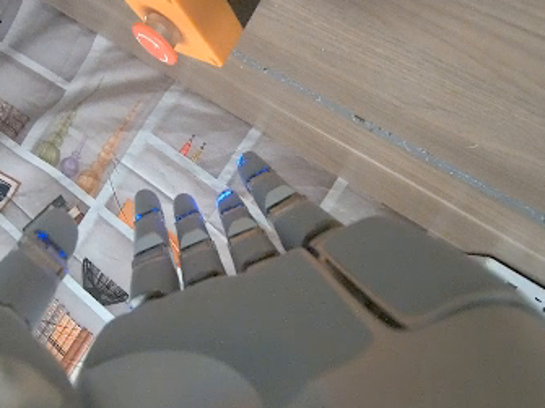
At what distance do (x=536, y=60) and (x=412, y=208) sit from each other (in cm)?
38.3

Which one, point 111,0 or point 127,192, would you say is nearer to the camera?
point 111,0

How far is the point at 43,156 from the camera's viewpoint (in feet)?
2.213

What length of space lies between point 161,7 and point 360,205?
0.495m

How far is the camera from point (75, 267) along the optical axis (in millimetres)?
647

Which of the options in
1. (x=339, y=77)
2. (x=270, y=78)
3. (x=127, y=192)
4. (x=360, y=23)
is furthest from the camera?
(x=127, y=192)

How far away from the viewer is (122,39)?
2.073 ft

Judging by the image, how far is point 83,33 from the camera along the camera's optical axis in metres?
0.712

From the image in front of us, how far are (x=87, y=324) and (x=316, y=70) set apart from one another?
1.894ft

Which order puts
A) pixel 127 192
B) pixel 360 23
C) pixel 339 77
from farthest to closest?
pixel 127 192
pixel 339 77
pixel 360 23

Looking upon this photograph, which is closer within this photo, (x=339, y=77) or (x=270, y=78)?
(x=339, y=77)

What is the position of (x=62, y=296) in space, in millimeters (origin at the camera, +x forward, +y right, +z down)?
(641, -404, 166)

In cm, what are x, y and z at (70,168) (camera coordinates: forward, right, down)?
(67.2, -41.0, -6.6)

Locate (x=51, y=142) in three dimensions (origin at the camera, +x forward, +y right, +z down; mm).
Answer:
(673, -457, -117)

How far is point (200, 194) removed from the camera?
65.6 centimetres

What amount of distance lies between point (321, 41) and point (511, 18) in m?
0.128

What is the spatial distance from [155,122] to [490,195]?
0.525 meters

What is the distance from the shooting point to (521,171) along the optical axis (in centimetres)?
32.8

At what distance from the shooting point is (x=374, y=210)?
2.147 ft

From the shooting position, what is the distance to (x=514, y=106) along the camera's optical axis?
0.855ft

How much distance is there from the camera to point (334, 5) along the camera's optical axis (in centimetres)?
25.2

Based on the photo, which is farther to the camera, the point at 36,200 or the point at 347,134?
the point at 36,200

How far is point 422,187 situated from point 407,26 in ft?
0.900
